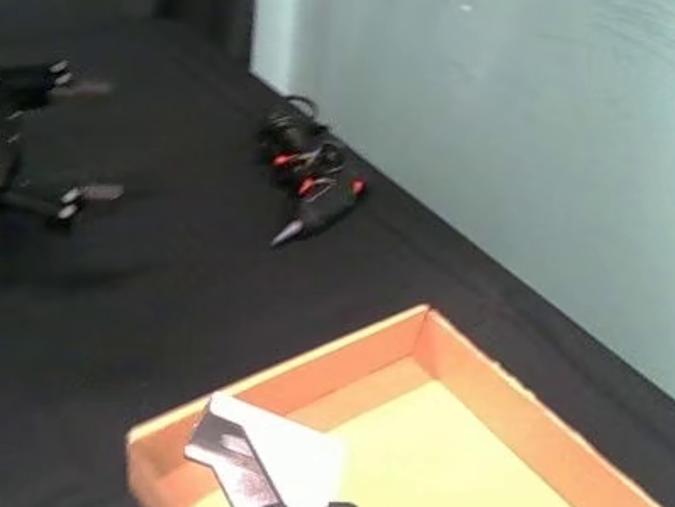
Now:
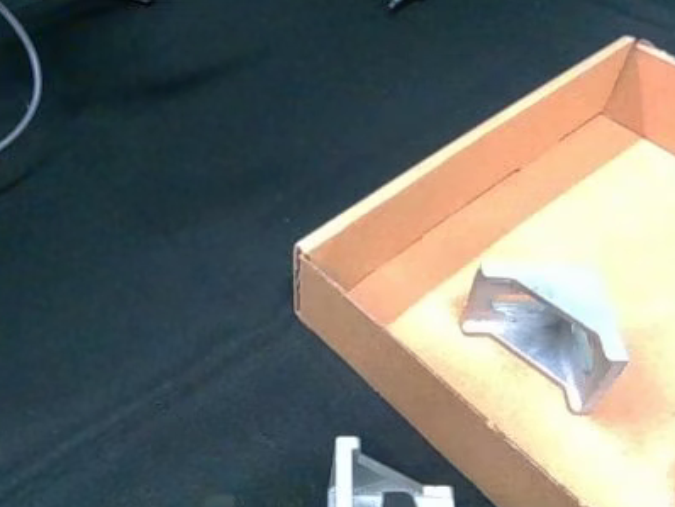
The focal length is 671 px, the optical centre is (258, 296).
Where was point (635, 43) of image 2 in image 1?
[428, 311]
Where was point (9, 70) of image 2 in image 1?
out of view
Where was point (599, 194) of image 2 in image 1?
[389, 420]
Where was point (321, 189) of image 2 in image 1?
[179, 383]
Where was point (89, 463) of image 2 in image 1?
out of view
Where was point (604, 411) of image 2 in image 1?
out of view
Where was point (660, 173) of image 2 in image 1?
[440, 410]
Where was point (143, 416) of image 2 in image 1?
out of view
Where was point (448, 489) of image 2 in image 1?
out of view
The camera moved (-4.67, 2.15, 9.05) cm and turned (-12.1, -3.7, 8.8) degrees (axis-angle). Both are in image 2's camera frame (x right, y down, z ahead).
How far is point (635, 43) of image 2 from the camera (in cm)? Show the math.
Same point in image 1: (428, 311)
Lens distortion: small
With the camera's turn undone = (428, 311) rotated by (12.1, 3.7, -8.8) degrees = (468, 136)
Shift in x = 468 - 635 = -167 px
Pixels from centre = 468 - 258 = 210 px
Depth = (focal length × move right - pixels from centre × move ahead) / shift = (671 × (-4.67) - 210 × 9.05) / (-167) = (-3133.57 - 1900.5) / (-167) = -5034.07 / (-167) = 30.1 cm
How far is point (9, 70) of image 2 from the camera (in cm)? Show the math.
Same point in image 1: out of view, so can't triangulate
Depth by eye ≈ 35.9 cm
